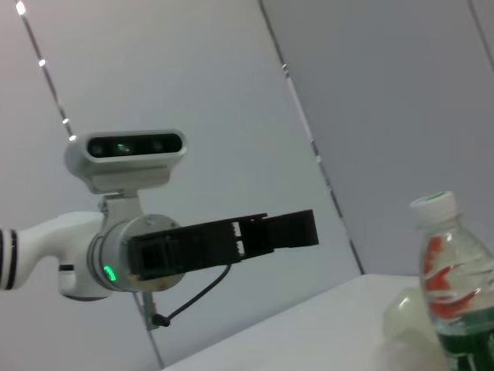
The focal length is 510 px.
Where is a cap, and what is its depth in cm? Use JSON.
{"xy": [436, 208], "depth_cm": 36.6}
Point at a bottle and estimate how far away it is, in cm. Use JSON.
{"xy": [456, 263], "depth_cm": 36.3}
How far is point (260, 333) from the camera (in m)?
0.826
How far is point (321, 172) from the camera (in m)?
0.949
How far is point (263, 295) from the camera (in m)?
0.910
